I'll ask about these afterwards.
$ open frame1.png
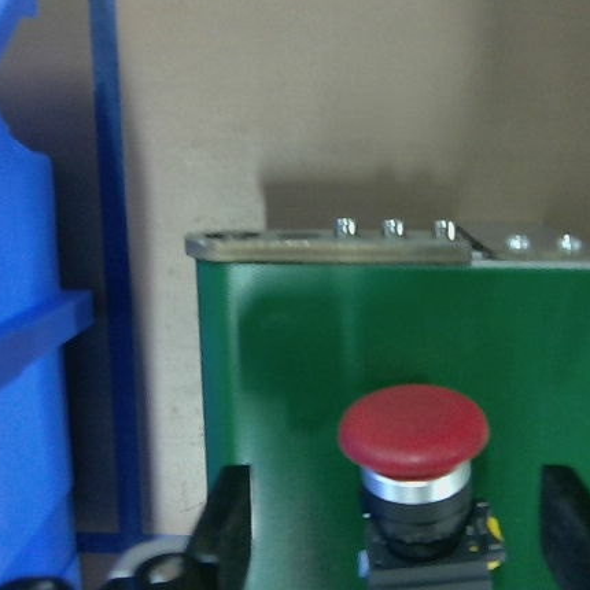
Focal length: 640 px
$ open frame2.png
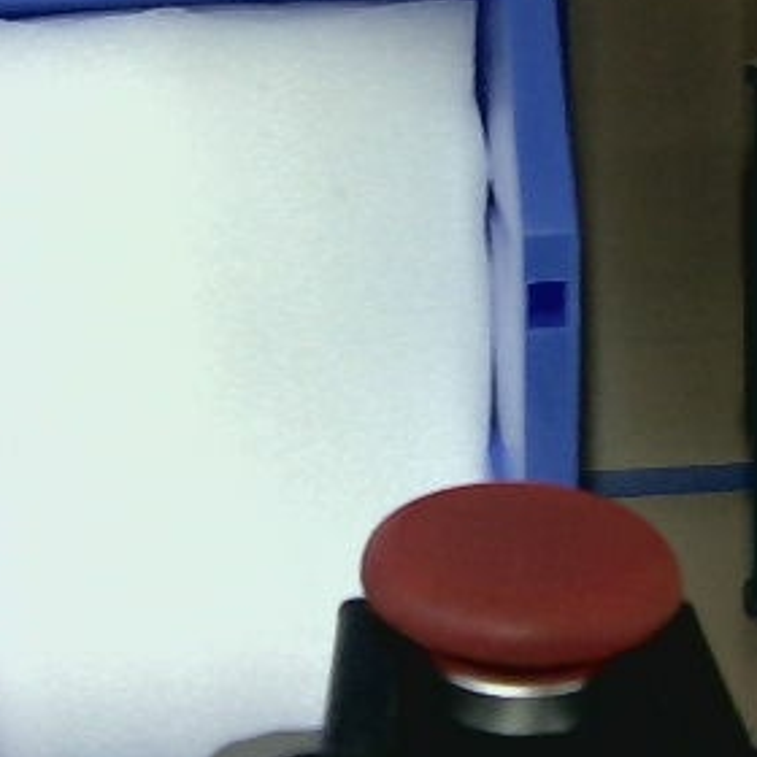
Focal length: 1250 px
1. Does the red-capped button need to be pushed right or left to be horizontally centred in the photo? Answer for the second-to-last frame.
Left
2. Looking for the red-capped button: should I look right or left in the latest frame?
Right
